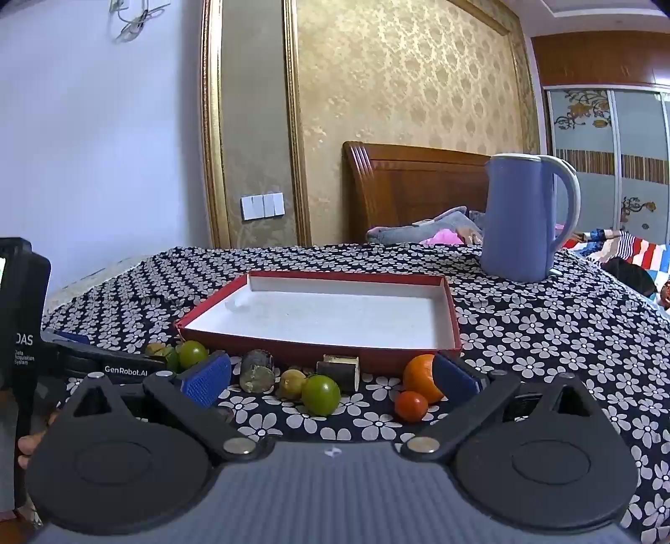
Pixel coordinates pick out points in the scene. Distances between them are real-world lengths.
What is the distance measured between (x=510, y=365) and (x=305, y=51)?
4.756ft

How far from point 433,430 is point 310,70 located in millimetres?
1484

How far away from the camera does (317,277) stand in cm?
48.1

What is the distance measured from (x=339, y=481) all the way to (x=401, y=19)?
2071 mm

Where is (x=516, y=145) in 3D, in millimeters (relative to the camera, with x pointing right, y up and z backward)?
(1567, 1134, -2146)

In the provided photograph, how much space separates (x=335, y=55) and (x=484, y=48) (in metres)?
1.497

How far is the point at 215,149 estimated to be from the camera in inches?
40.11

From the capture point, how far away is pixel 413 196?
1495 mm

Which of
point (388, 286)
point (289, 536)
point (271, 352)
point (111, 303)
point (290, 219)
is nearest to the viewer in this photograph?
point (289, 536)

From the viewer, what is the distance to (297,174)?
3.997 feet

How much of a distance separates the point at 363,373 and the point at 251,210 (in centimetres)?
99.3

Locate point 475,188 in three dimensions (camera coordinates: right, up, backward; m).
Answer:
(0.894, 0.569, -1.749)

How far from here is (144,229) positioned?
102.1cm

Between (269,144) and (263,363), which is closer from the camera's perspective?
(263,363)

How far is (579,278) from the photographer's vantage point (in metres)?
0.464

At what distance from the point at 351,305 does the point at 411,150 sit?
133.8 centimetres

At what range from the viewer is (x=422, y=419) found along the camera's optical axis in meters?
0.221

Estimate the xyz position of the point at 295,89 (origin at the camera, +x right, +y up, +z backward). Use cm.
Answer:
(-15.2, 77.7, -110.9)

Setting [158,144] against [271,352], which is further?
[158,144]

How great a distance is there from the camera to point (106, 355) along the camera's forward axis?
17.2cm

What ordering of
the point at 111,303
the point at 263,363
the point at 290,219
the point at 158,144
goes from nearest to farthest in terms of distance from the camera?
1. the point at 263,363
2. the point at 111,303
3. the point at 158,144
4. the point at 290,219

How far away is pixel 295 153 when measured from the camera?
119.0cm

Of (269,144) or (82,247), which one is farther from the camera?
(269,144)
